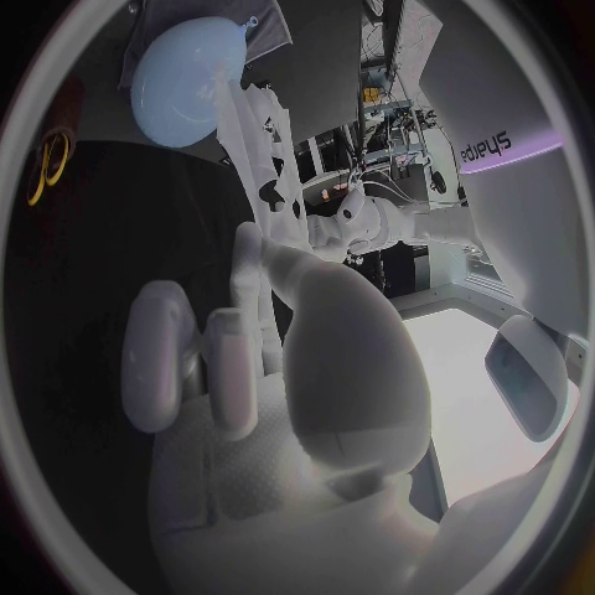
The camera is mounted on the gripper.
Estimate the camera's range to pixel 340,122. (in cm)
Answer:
53cm
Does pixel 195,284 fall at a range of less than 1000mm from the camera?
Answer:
yes
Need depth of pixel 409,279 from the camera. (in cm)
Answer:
243cm
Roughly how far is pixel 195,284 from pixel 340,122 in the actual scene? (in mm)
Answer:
888mm
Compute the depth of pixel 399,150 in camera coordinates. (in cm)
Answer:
94cm
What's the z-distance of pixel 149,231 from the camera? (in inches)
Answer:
20in
